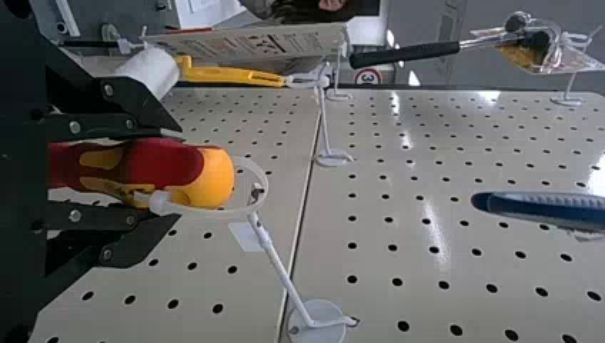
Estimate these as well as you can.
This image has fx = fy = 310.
what depth is the surface at (457, 245) at
1) 223 millimeters
2) 157 millimeters
3) 111 millimeters
4) 78 millimeters
=> 1
Is the surface at (395, 95) nearer to the camera than the surface at (351, 307), or the other way round?
1) the surface at (395, 95)
2) the surface at (351, 307)
=> 2
What is the distance between the camera and the surface at (338, 227)?
1) 242 millimeters
2) 121 millimeters
3) 484 millimeters
4) 970 millimeters
=> 1
